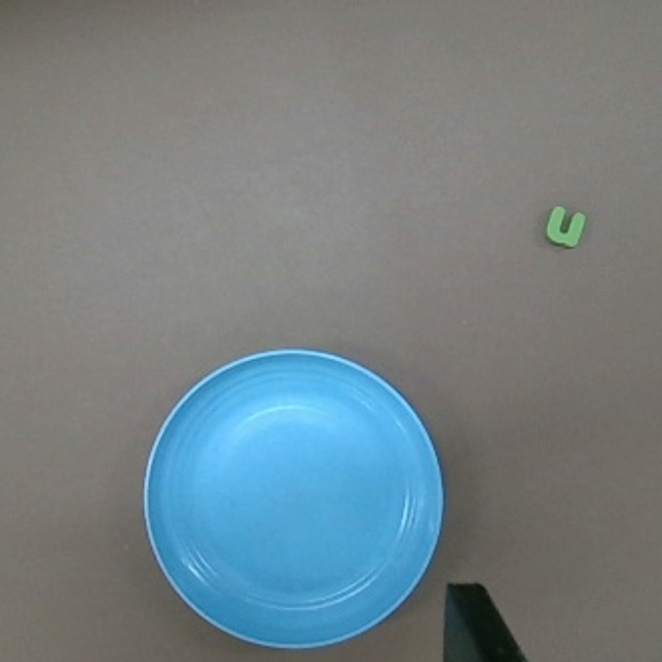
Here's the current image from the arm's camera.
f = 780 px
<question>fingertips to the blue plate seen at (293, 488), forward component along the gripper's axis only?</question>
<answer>Roughly 36.2 cm</answer>
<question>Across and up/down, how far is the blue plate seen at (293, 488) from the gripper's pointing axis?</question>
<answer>Right 2.8 cm / down 9.5 cm</answer>
